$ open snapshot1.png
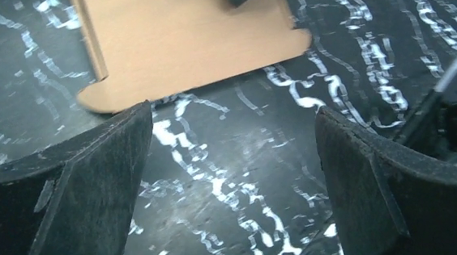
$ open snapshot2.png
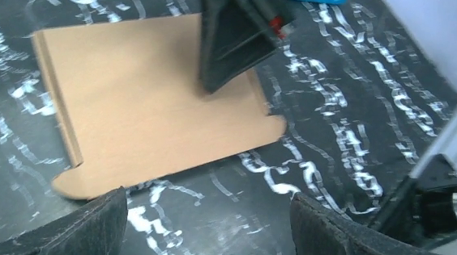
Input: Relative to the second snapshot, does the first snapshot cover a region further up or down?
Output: down
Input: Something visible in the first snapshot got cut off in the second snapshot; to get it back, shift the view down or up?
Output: down
